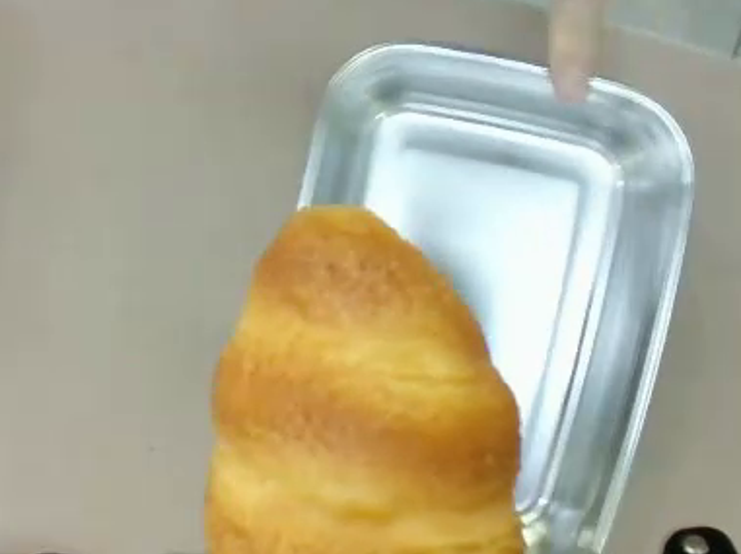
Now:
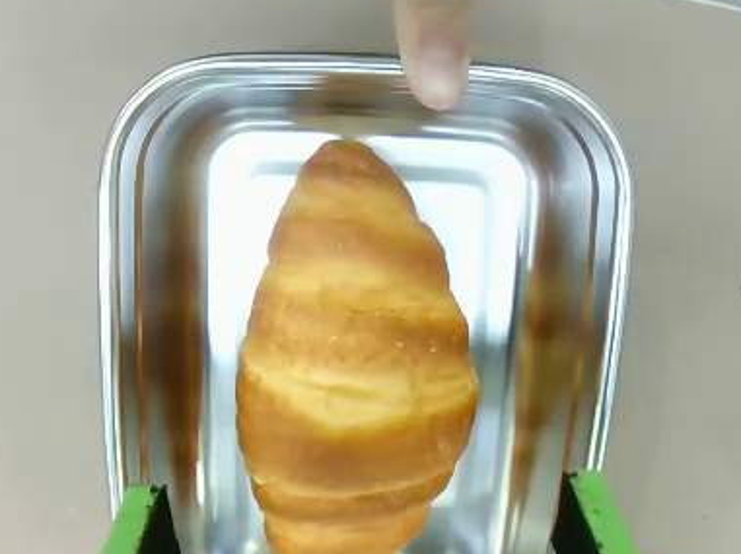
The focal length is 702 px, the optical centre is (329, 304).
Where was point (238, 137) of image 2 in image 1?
[402, 114]
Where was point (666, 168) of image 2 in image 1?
[718, 193]
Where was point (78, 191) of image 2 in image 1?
[263, 136]
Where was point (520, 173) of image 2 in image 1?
[608, 177]
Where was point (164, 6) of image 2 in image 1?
[356, 7]
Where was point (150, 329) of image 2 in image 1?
hidden
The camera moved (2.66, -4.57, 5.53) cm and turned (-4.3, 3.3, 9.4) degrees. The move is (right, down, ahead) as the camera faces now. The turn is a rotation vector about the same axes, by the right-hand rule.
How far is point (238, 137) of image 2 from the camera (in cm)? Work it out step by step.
Same point in image 1: (402, 114)
Lens distortion: small
Without the rotation = (402, 114) rotated by (4.3, -3.3, -9.4) degrees = (326, 51)
Shift in x = 326 - 238 = 88 px
Pixels from centre = 326 - 329 = -3 px
Depth = (focal length * move right - pixels from centre * move ahead) / shift = (702 * 2.66 - (-3) * 5.53) / 88 = (1867.32 - (-16.59)) / 88 = 1883.91 / 88 = 21.4 cm
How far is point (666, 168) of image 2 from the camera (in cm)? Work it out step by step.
Same point in image 1: (718, 193)
Lens distortion: too large to triangulate
Estimated depth ≈ 20.7 cm
